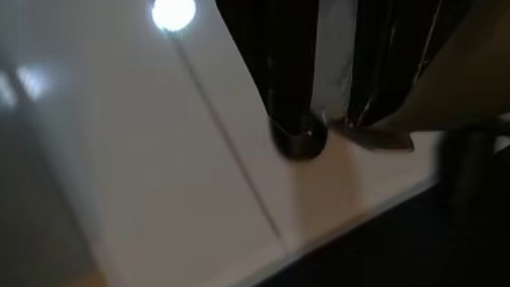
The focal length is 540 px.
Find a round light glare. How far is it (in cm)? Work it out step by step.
Pixel: (172, 11)
Endpoints: (151, 11), (196, 11)
Span in the image = 196 - 151 = 45 px
True span ~ 5.5 cm
Distance = focal length * true span / span in the image = 540 * 5.5 / 45 = 66.0 cm
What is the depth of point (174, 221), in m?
0.663
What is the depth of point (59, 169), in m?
0.645
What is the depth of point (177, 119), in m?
0.671
